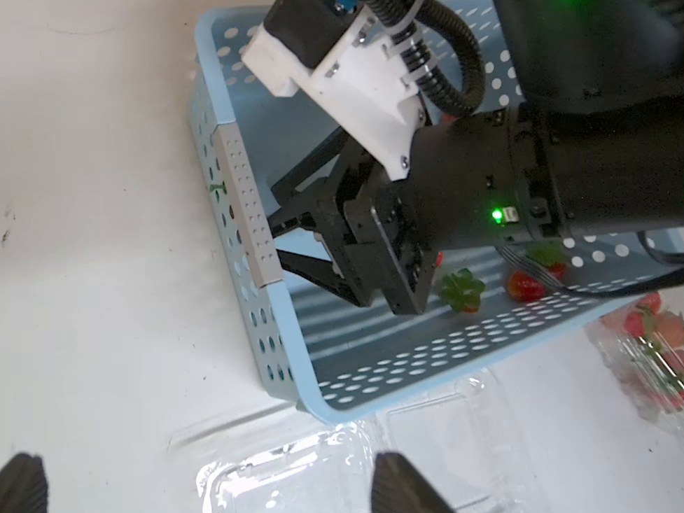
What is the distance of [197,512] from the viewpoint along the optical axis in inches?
10.32

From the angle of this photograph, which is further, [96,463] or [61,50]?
[61,50]

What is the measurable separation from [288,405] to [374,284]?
0.103 metres

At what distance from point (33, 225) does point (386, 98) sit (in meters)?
0.208

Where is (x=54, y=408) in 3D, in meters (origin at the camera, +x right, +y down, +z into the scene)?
(-0.155, 0.079, 0.233)

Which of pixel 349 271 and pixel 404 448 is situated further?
pixel 404 448

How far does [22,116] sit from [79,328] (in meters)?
0.133

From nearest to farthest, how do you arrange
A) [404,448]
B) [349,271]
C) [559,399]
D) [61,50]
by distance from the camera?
1. [349,271]
2. [61,50]
3. [404,448]
4. [559,399]

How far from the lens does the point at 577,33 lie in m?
0.177

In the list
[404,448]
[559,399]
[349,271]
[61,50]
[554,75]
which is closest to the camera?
[554,75]

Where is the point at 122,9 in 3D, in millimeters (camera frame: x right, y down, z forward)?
(-157, -170, 303)

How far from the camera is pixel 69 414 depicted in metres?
0.236

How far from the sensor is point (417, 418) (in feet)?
1.137

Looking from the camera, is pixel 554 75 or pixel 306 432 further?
pixel 306 432

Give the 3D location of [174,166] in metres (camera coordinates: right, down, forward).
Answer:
(-0.112, -0.057, 0.297)

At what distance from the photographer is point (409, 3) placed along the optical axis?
0.608 feet

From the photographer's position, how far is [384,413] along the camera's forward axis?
0.335 meters

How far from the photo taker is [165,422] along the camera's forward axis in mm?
262

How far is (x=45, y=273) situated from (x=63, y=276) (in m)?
0.010

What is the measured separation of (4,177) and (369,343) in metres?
0.255

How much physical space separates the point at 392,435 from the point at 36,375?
223mm

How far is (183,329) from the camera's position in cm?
27.8

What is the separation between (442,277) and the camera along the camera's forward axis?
14.75 inches
